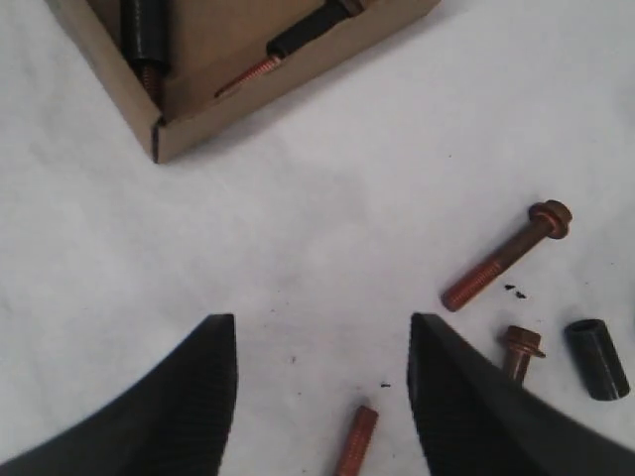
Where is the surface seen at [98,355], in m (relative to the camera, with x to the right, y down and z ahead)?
(-0.078, 0.050, 0.177)

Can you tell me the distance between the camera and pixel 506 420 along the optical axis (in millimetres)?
73

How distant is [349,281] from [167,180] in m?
0.086

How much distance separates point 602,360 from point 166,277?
198 mm

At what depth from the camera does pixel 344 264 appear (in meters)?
0.210

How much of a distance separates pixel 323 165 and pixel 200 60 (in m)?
0.066

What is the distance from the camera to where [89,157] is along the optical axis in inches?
7.24

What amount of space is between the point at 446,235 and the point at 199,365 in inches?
6.34

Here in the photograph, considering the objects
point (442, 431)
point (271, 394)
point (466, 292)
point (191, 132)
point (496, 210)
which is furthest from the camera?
point (496, 210)

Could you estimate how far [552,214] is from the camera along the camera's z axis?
0.754 ft

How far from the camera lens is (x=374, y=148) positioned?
22.2 centimetres

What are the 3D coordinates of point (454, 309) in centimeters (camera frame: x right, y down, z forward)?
(6.0, 4.1, 21.7)

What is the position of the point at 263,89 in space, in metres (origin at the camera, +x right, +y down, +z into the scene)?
(-0.020, -0.046, 0.175)

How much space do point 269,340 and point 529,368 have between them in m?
0.126

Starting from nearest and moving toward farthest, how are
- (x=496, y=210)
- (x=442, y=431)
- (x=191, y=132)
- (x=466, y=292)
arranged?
(x=442, y=431)
(x=191, y=132)
(x=466, y=292)
(x=496, y=210)

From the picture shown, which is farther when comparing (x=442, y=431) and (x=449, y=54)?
(x=449, y=54)

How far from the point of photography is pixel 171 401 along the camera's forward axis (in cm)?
7.9

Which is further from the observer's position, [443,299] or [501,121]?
[501,121]

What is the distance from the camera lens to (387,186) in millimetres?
221

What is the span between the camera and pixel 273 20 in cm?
21.3

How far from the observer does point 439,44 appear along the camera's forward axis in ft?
0.785
